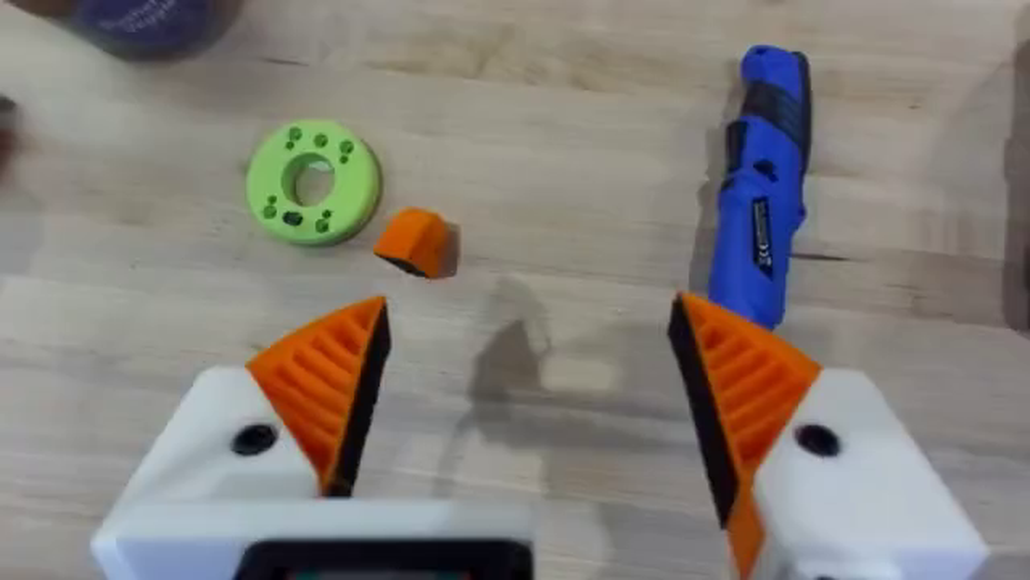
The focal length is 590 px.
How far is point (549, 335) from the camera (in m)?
0.40
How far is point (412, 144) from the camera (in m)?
0.43
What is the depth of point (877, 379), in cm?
39.1
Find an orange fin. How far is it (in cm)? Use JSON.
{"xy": [416, 236], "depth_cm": 34.1}
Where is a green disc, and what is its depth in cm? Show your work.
Position in the image: (306, 144)
Endpoints: (247, 182), (379, 182)
Size in pixels = 379 - 247 = 132 px
Physical size: about 9.1 cm
Depth = focal length * physical size / size in pixels = 590 * 9.1 / 132 = 40.7 cm
